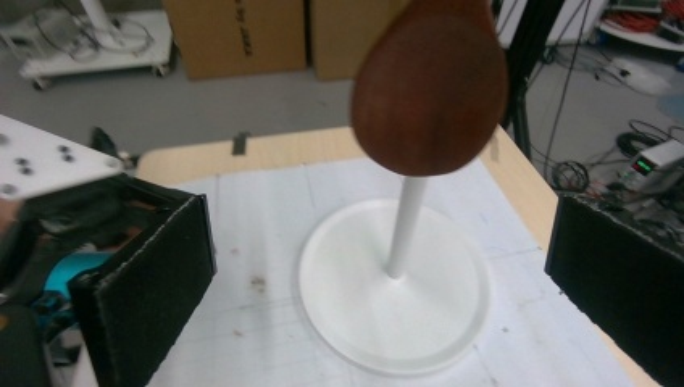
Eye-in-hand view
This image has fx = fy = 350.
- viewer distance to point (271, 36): 1.79 metres
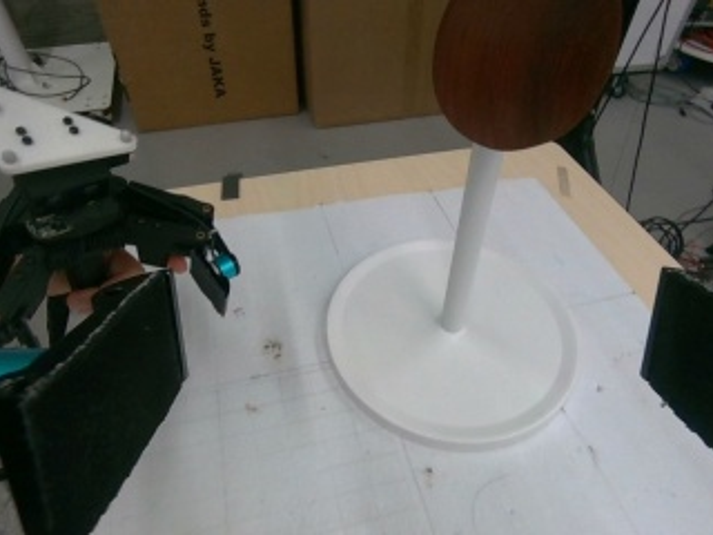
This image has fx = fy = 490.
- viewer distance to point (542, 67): 0.20 metres
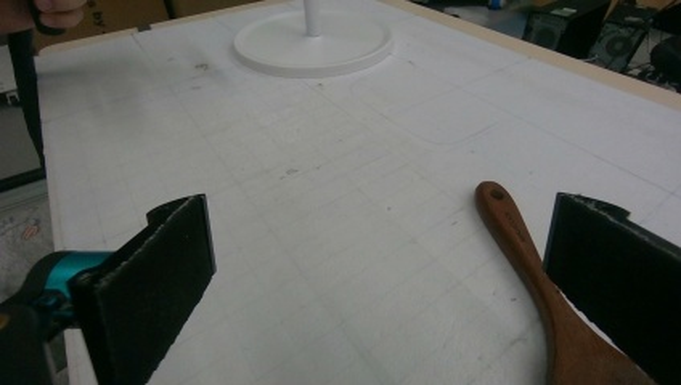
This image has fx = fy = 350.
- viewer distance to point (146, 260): 0.06 metres
